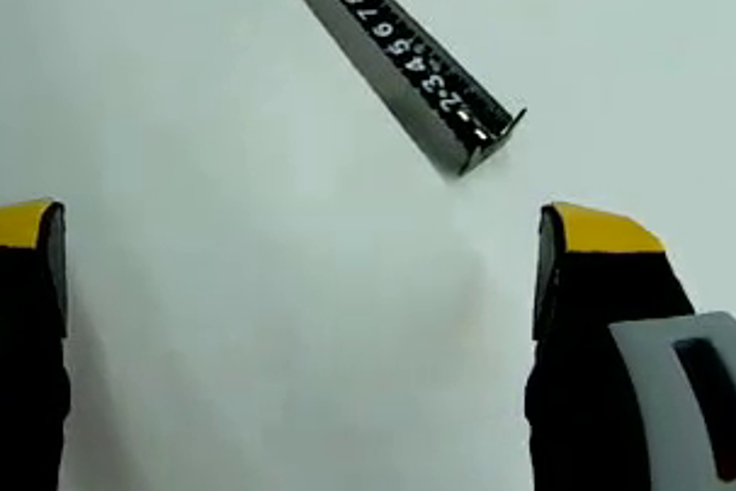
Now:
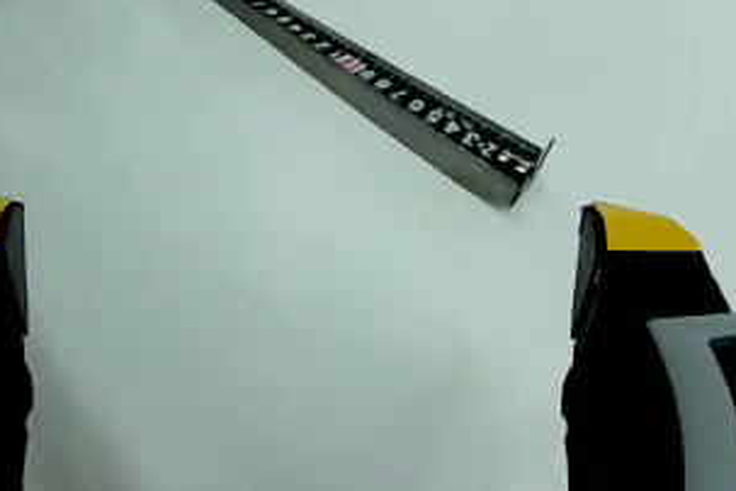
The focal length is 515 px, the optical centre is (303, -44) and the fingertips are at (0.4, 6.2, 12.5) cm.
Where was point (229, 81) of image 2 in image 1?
out of view
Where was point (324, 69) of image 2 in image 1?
out of view
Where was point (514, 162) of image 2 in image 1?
[474, 125]
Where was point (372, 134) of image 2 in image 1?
[332, 53]
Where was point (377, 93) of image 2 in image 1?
[344, 7]
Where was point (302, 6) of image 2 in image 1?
out of view
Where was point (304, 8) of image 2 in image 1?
out of view
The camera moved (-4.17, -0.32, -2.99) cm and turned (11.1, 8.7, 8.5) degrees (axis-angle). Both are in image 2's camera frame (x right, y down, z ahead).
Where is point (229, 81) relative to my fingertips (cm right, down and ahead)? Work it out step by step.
In image 1: out of view, so can't triangulate
Depth ≈ 25.0 cm
Right of the camera ≈ -3.7 cm
Down from the camera ≈ 6.2 cm
From the fingertips = (right, down, depth) − fingertips = (-3.7, 6.2, 25.0) − (0.4, 6.2, 12.5) = (-4.1, 0.0, 12.5) cm
Is that point where the fingertips would close? no
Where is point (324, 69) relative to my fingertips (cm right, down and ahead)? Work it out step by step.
In image 1: out of view, so can't triangulate
Depth ≈ 24.6 cm
Right of the camera = (x − centre x) × depth ÷ focal length = (324 − 303) × 24.6 ÷ 515 = 1.0 cm
Down from the camera = (y − centre y) × depth ÷ focal length = (69 − (-44)) × 24.6 ÷ 515 = 5.4 cm
From the fingertips = (right, down, depth) − fingertips = (1.0, 5.4, 24.6) − (0.4, 6.2, 12.5) = (0.6, -0.8, 12.1) cm
Is that point where the fingertips would close? no
